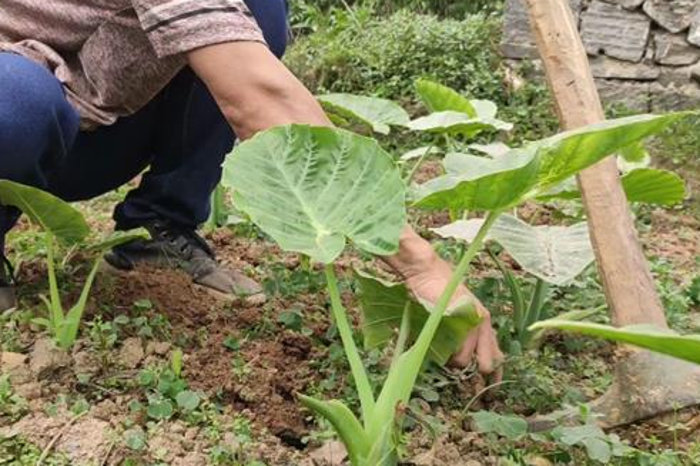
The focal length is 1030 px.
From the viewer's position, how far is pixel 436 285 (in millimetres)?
1496

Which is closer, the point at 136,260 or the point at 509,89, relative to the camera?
the point at 136,260

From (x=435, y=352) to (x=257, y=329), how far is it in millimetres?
529

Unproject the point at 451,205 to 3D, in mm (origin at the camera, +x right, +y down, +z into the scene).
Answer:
(134, -36, 1376)

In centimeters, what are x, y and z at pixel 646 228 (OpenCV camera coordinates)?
(90, -1, 315)

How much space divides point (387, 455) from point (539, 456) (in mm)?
283

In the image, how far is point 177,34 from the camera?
1.52 metres

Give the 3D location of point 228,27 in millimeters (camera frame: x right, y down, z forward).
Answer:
(-178, -301, 1509)

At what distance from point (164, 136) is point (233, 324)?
496 mm

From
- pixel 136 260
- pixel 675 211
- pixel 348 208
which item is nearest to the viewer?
pixel 348 208

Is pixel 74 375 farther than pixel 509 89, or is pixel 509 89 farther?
pixel 509 89

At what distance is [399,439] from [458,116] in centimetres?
88

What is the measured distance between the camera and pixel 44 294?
81.9 inches

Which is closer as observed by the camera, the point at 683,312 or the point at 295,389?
the point at 295,389

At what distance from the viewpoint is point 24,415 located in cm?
159

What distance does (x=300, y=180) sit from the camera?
136 centimetres

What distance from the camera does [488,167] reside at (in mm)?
1303

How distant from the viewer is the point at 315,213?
4.44 ft

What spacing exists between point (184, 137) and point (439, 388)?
32.9 inches

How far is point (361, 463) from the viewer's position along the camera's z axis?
139cm

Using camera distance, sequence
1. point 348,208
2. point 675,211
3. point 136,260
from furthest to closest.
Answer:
point 675,211, point 136,260, point 348,208

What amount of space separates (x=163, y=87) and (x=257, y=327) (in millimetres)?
507

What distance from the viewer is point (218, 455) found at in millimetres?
1463
